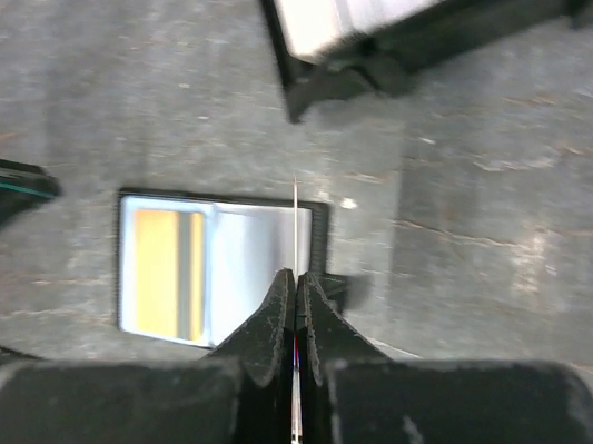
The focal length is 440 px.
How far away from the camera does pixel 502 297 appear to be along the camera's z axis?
0.226 meters

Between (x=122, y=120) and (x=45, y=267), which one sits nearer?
(x=122, y=120)

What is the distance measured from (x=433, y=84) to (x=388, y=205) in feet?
0.226

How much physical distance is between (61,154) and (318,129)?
0.685 feet

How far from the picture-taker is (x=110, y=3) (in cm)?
31.0

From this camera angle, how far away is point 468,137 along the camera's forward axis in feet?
0.748

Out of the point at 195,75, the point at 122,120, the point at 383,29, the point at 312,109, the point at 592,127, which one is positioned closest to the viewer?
the point at 383,29

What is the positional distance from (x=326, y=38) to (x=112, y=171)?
0.197 metres

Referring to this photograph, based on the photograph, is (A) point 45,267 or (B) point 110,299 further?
(A) point 45,267

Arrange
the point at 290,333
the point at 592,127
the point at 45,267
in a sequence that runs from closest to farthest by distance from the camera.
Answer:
the point at 290,333
the point at 592,127
the point at 45,267

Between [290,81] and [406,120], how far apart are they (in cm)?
6.7

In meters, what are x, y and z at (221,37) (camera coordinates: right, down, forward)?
(-0.047, -0.117, 0.279)

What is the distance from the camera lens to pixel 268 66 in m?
0.268

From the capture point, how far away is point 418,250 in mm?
241

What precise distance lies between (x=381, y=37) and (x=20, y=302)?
0.358 m

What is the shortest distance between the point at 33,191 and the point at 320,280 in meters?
0.172

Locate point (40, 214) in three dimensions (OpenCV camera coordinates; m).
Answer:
(-0.205, -0.006, 0.349)

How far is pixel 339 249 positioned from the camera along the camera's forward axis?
0.846 feet

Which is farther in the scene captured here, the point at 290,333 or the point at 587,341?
the point at 587,341

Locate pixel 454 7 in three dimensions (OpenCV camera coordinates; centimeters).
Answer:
(5.7, -7.7, 15.6)

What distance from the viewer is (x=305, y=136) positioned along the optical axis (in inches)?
10.31

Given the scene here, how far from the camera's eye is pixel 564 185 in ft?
0.698

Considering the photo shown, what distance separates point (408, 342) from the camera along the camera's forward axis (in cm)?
24.6
